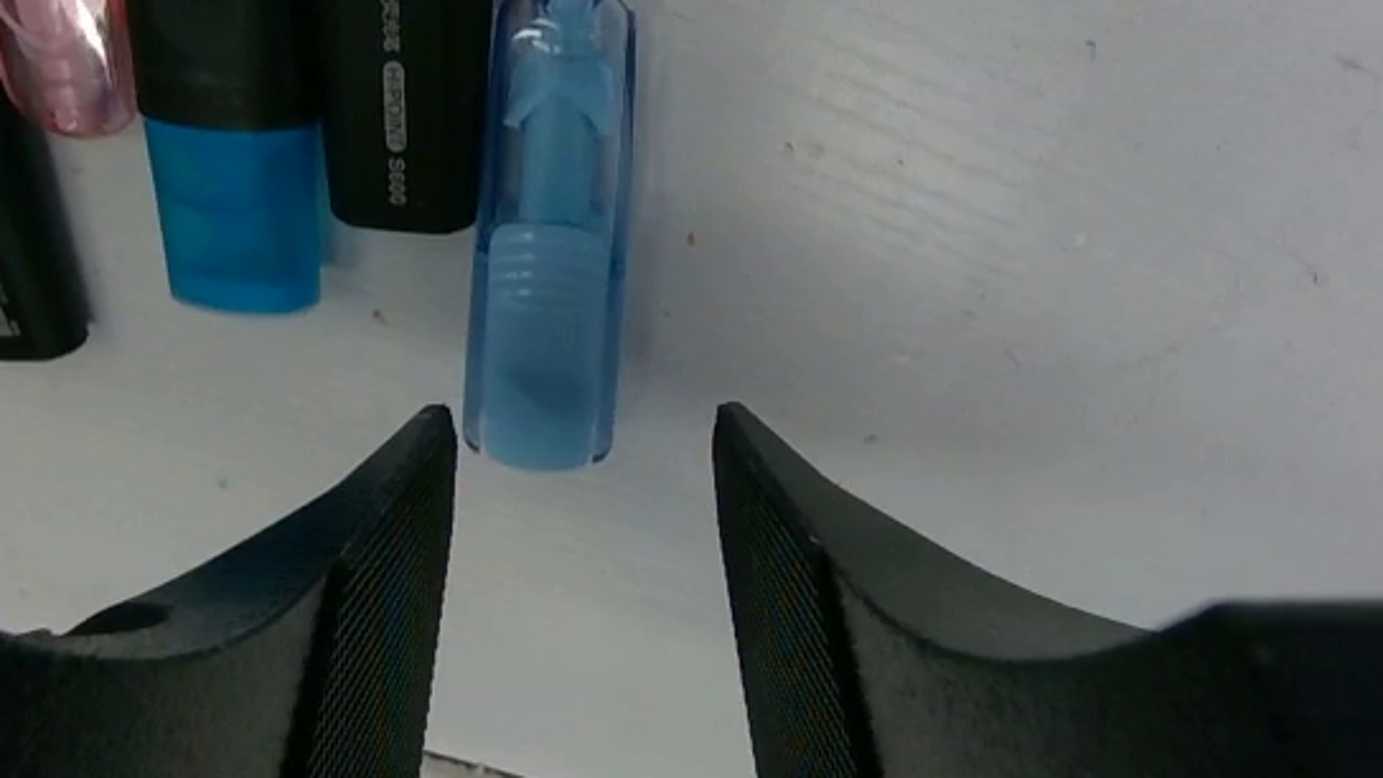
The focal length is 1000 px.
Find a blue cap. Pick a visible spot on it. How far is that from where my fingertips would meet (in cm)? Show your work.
Where the fingertips would meet: at (585, 408), depth ≈ 14.9 cm
Blue cap: at (237, 209), depth ≈ 15.4 cm
Forward = object depth − fingertip depth = 15.4 − 14.9 = 0.5 cm
Right of the fingertips ≈ -5.4 cm
Down from the fingertips ≈ -3.0 cm
Total distance = √(forward² + right² + down²) = √(0.5² + (-5.4)² + (-3.0)²) = 6.2 cm
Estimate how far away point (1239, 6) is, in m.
0.145
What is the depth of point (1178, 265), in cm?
16.6
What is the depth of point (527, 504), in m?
0.199
